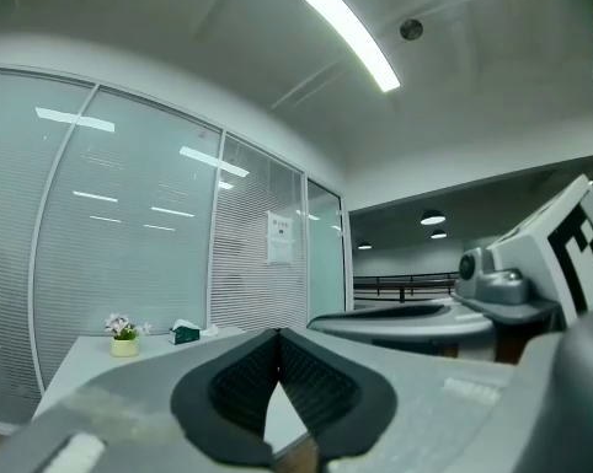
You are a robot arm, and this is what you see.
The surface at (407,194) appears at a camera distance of 84 in.
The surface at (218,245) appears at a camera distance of 48 in.
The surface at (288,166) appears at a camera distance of 76 in.
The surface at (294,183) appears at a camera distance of 78 in.
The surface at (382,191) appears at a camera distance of 93 in.
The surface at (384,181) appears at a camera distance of 93 in.
